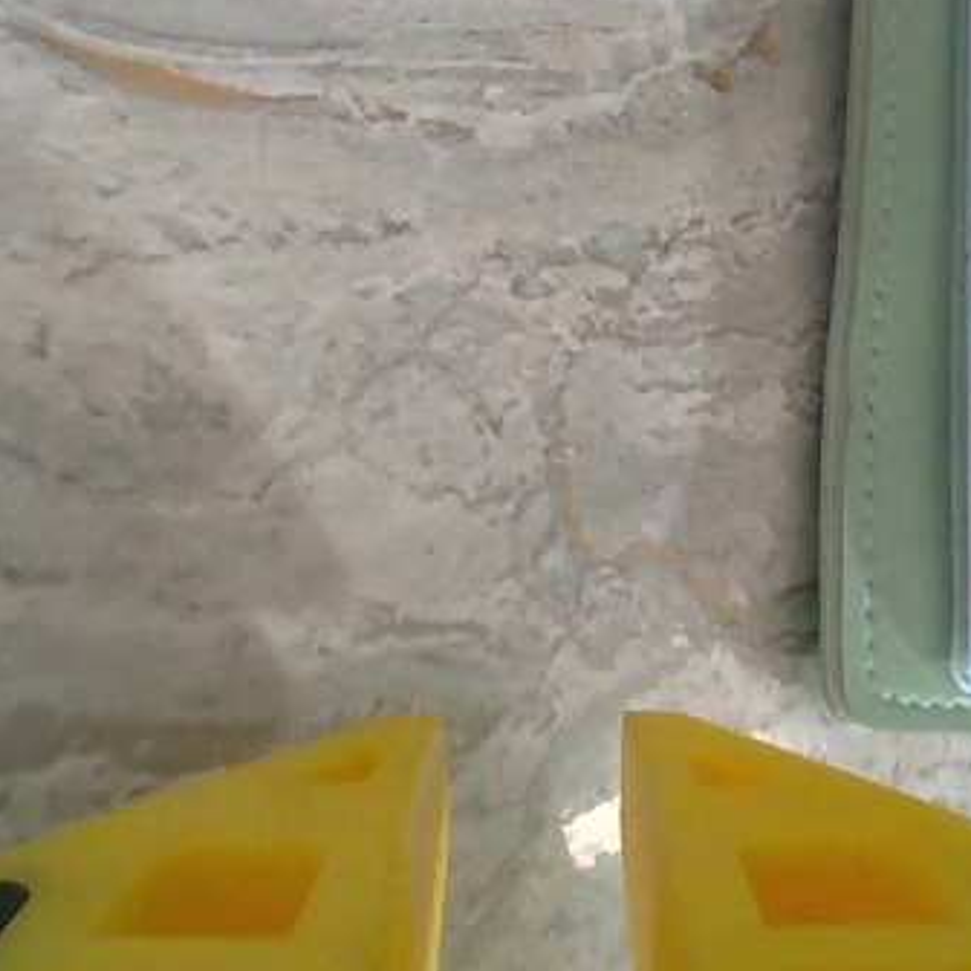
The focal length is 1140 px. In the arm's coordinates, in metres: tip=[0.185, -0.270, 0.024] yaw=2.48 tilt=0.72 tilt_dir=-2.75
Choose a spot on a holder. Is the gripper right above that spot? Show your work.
Holder: pixel (885, 232)
Where the gripper would land: (483, 752)
Gap right in the image ≈ 0.044 m
Gap up in the image ≈ 0.051 m
Image right, in the arm's axes = (cos(yaw), sin(yaw)) = (cos(2.48), sin(2.48)) = (-0.789, 0.614)
Image up, in the arm's axes = (-sin(yaw), cos(yaw)) = (-0.614, -0.789)
Move = gap right · image right + gap up · image up = 0.044 · (-0.789, 0.614) + 0.051 · (-0.614, -0.789) = (-0.066, -0.013) m
Goal = tip + move = (0.185, -0.270) + (-0.066, -0.013) = (0.119, -0.283) m
Distance to move = √((-0.066)² + (-0.013)²) = 0.067 m
Lined up (within 0.02 m)? 0.067 ≥ 0.02, so no
